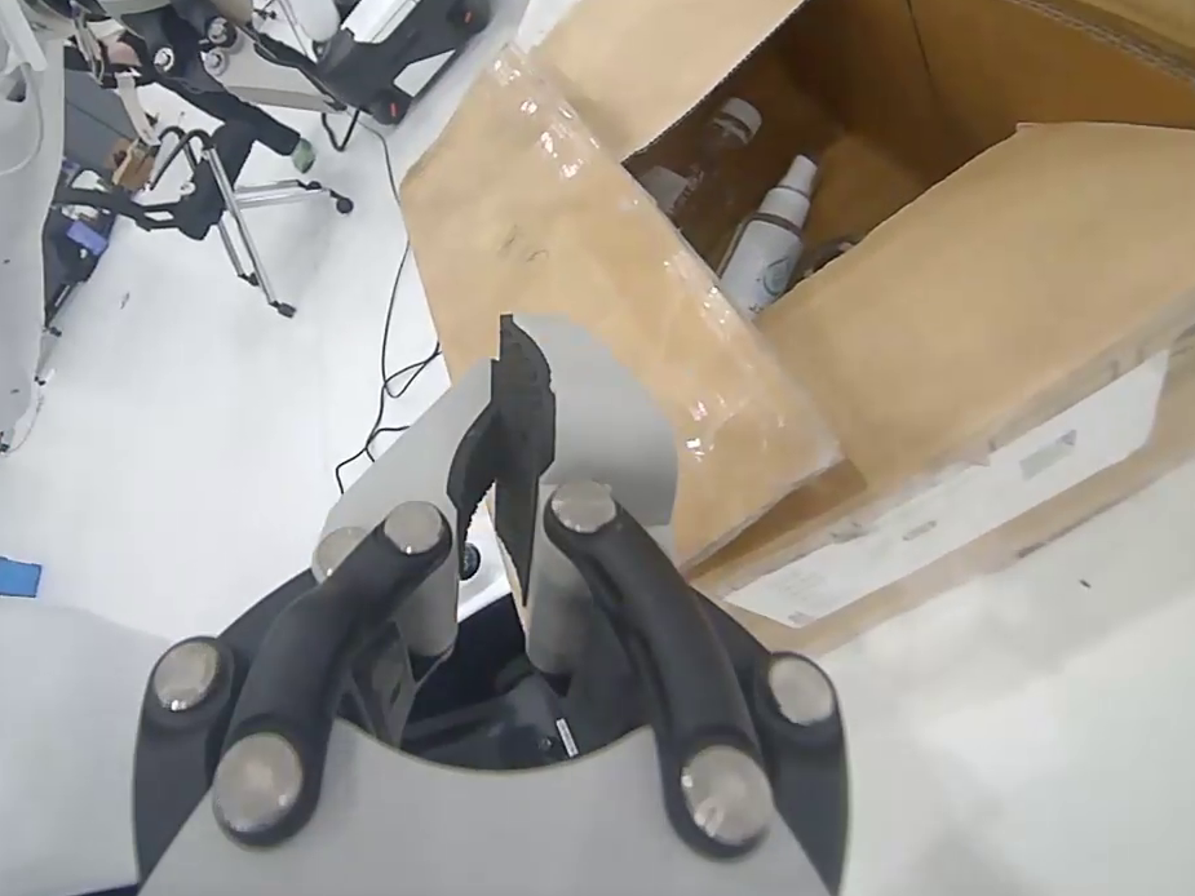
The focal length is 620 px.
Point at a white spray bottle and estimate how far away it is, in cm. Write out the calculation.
Pixel: (780, 225)
Edge pixels: (747, 221), (802, 249)
Span in pixels = √((802 - 747)² + (249 - 221)²) = 62 px
Physical span ≈ 3.4 cm
Depth = focal length × physical span / span in pixels = 620 × 3.4 / 62 = 34.0 cm
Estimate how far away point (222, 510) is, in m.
2.065
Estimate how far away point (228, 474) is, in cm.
213.3
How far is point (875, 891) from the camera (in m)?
0.233
